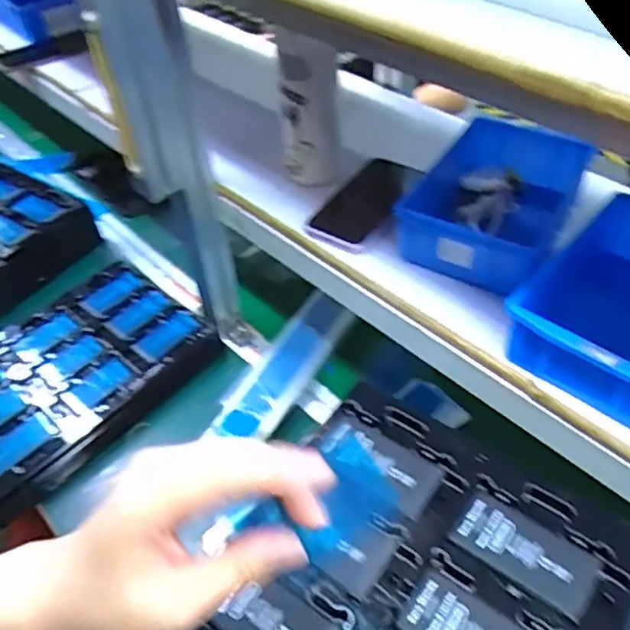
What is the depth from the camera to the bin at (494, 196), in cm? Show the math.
Edge pixels: (519, 125), (456, 279)
Actual size parallel to the image plane: about 16.5 cm
Size in the image = sqrt((519 - 456)^2 + (279 - 125)^2) = 166 px
Focal length: about 610 px
Distance from the camera = focal length * actual size / size in the image = 610 * 16.5 / 166 = 60.6 cm
